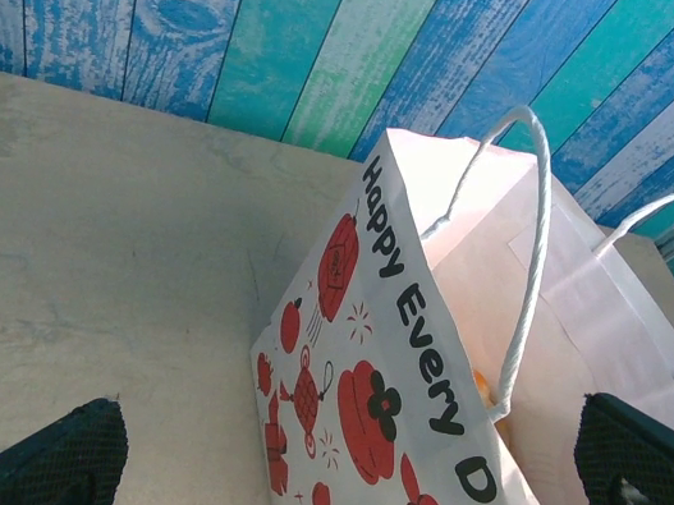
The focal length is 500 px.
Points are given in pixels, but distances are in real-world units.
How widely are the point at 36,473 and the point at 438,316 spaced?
0.500 feet

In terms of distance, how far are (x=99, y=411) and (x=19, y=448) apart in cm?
1.6

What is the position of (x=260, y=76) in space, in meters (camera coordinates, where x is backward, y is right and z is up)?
(-0.567, -0.087, 0.201)

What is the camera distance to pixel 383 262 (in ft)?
0.77

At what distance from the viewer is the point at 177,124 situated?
22.23 inches

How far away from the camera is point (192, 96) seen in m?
0.58

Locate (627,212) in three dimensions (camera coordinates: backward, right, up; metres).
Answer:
(-0.844, 0.500, 0.068)

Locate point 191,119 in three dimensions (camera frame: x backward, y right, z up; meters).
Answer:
(-0.579, -0.168, 0.154)

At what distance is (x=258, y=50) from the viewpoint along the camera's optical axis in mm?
544

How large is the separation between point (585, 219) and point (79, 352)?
1.207ft

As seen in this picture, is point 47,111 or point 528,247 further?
point 47,111

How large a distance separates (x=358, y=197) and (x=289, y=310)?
11.9 cm

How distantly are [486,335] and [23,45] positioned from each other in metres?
0.53

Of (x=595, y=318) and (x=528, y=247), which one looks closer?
(x=595, y=318)

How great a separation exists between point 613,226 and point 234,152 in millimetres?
679

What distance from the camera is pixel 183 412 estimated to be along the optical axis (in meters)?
0.39

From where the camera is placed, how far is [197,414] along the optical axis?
39.2cm

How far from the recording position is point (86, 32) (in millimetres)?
505

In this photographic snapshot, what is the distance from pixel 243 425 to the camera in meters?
0.40

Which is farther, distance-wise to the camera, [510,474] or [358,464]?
[358,464]

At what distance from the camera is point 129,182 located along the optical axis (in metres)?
0.49

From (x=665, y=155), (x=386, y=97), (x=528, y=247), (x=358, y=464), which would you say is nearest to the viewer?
(x=358, y=464)

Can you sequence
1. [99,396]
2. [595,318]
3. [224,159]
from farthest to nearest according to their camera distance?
[224,159] → [99,396] → [595,318]
